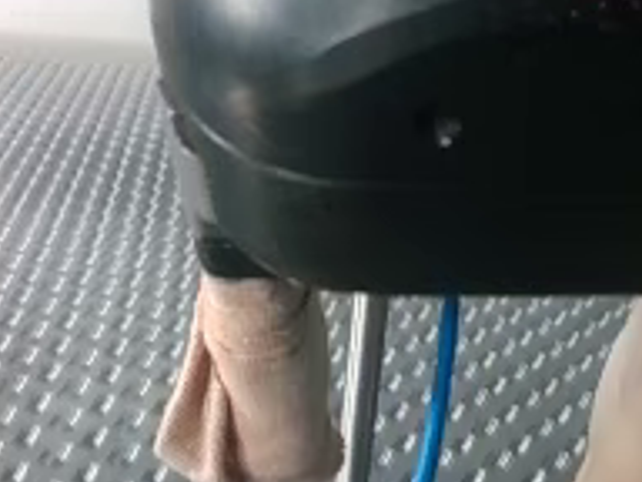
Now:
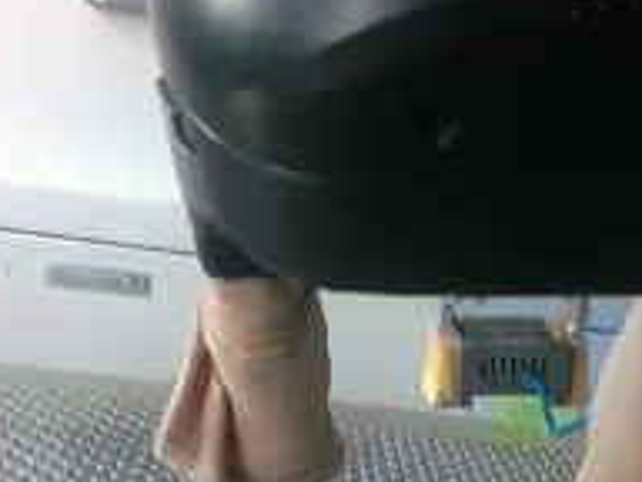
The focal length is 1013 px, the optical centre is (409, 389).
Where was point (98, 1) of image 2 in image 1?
out of view
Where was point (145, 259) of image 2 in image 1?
out of view
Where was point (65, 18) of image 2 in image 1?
out of view
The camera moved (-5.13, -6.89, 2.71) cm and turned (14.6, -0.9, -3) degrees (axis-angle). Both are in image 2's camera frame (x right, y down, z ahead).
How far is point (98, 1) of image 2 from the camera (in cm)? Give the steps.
In image 1: out of view, so can't triangulate
Depth by eye ≈ 130.1 cm
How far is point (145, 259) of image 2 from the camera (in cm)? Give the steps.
In image 1: out of view, so can't triangulate
Depth by eye ≈ 119.3 cm
